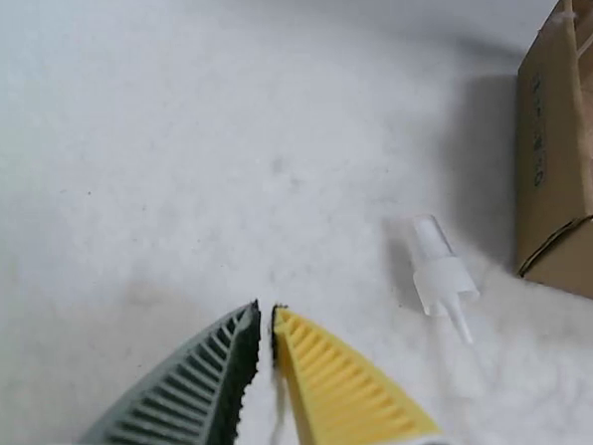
**am i right that the point at (78, 56) is further from camera than the point at (39, 421)
Reply YES or NO.**
YES

**Given 10 cm, is the point at (462, 361) nearer the camera than that? Reply YES or NO.**
NO

**Give me the range from the camera to the point at (31, 47). I need it in centimeters. Roughly is fine. Tell me briefly.**
Somewhere near 25 cm.

**the depth at the point at (454, 330)? I need it in centimeters. Roughly is fine. Tell me briefly.**
About 19 cm from the camera.

**Work out how far the point at (371, 94) is from the camera's viewpoint. I need it in centimeters. Roughly is fine. Tell me briefly.**
Maybe 26 cm.

**Estimate how far from the lens the point at (207, 282) is. I need it in centimeters. Roughly is fine. Tell me briefly.**
Somewhere near 19 cm.

